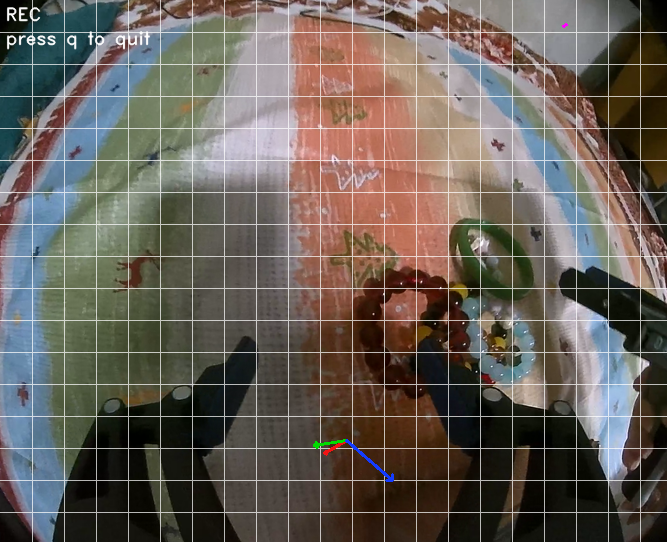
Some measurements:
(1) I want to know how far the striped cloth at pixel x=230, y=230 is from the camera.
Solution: Roughly 15.0 centimeters.
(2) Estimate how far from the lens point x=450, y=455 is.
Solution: Roughly 12.5 centimeters.
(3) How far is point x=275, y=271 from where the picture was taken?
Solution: Roughly 14.7 centimeters.
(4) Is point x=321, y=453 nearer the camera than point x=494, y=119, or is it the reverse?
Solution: Point x=321, y=453.
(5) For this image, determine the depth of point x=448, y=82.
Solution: Roughly 29.7 centimeters.
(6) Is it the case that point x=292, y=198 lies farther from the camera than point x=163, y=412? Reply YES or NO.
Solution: YES.
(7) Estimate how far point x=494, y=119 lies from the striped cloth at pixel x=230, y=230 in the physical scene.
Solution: Roughly 36.0 centimeters.
